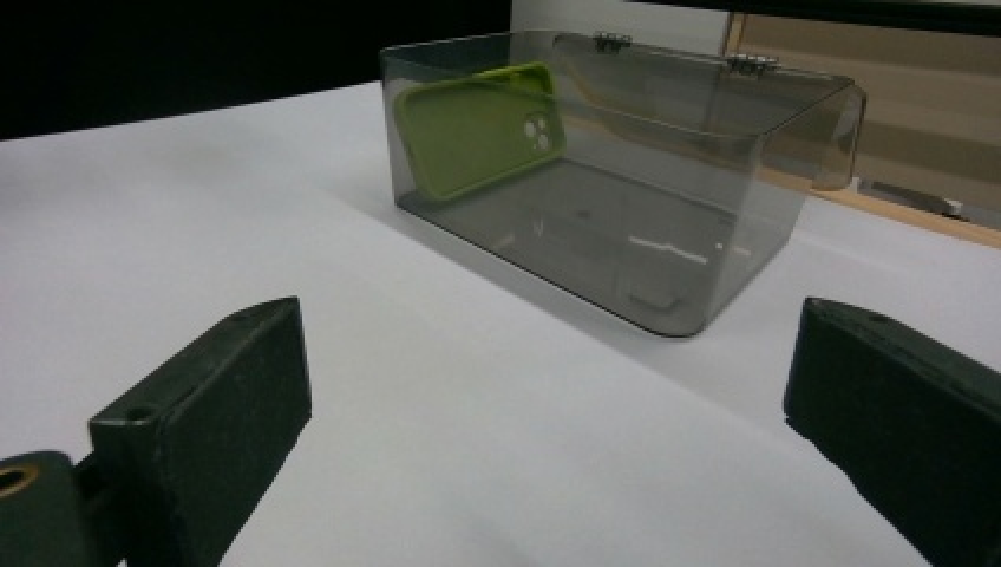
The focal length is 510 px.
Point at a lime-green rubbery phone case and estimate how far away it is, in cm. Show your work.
Location: (478, 124)
Edge pixels: (466, 78), (498, 177)
Apparent span = √((498 - 466)² + (177 - 78)²) = 104 px
Real span ≈ 5.2 cm
Depth = focal length · real span / apparent span = 510 · 5.2 / 104 = 25.5 cm
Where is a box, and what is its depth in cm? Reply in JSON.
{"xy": [593, 152], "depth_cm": 22.6}
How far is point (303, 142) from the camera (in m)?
0.46
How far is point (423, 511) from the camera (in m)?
0.17
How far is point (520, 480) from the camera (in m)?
0.18
